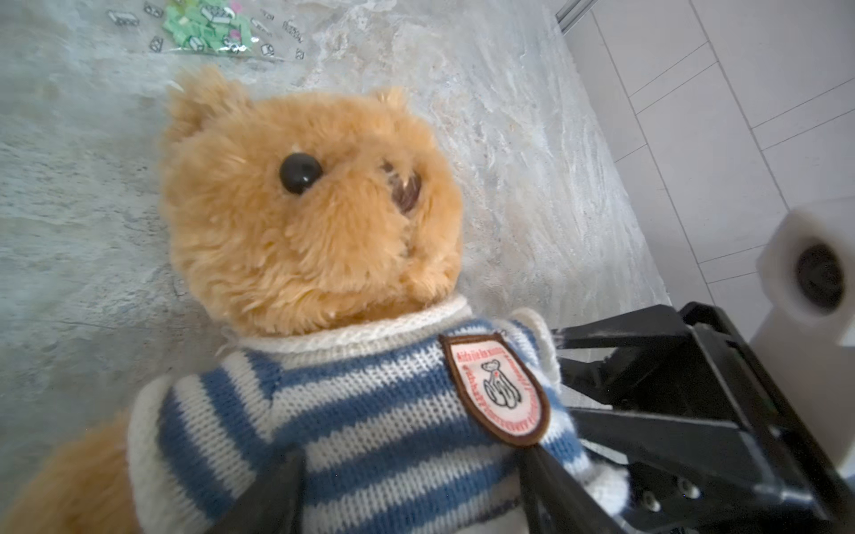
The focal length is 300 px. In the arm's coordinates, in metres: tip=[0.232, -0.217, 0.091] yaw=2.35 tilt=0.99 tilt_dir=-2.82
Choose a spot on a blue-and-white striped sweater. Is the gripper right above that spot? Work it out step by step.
Blue-and-white striped sweater: pixel (370, 416)
Spot straight below the gripper: (410, 457)
Gap right in the picture ≈ -0.018 m
Gap up in the picture ≈ 0.011 m
Picture right, in the arm's axes = (cos(yaw), sin(yaw)) = (cos(2.35), sin(2.35)) = (-0.703, 0.711)
Picture up, in the arm's axes = (-sin(yaw), cos(yaw)) = (-0.711, -0.703)
Move = gap right * picture right + gap up * picture up = -0.018 * (-0.703, 0.711) + 0.011 * (-0.711, -0.703) = (0.005, -0.021) m
New position = tip + move = (0.232, -0.217) + (0.005, -0.021) = (0.237, -0.238) m
Distance to move = sqrt(0.005^2 + (-0.021)^2) = 0.022 m
Lined up (within 0.02 m)? 0.022 >= 0.02, so no
